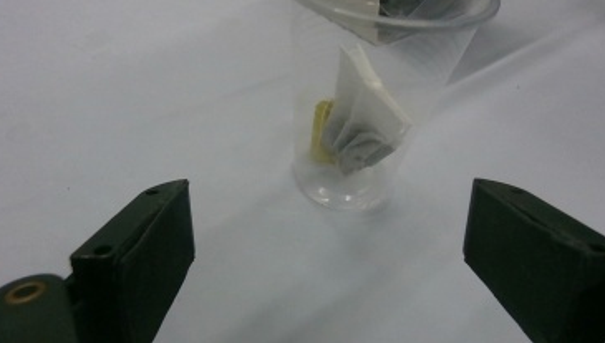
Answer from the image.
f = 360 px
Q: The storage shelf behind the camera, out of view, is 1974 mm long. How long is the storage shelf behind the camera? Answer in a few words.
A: 1974 mm
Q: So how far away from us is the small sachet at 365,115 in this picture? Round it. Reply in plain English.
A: The camera is 12 cm from the small sachet at 365,115.
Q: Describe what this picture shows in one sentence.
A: A clear plastic cup with small sachets and a yellow item inside stands on a white surface, with two dark gripper fingers open in front of it.
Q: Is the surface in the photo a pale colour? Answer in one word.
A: Yes
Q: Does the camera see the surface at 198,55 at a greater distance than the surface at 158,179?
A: Yep.
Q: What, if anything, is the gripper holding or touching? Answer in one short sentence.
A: The gripper is not holding or touching anything.
